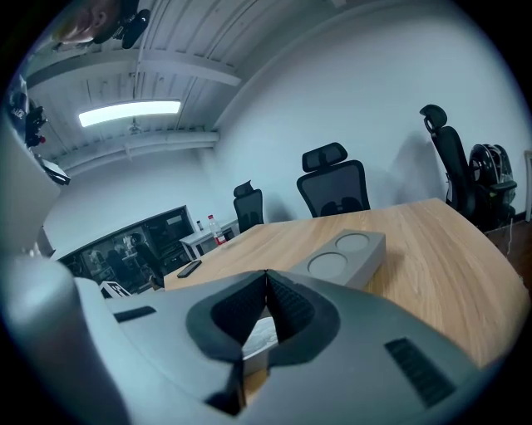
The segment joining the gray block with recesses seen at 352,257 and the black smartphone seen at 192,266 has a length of 72.2cm.
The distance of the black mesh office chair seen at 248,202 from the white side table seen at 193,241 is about 92.4cm.
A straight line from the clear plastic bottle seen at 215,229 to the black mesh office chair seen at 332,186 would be 88.3cm long.
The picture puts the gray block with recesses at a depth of 20.8cm.
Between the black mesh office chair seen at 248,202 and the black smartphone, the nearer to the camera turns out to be the black smartphone.
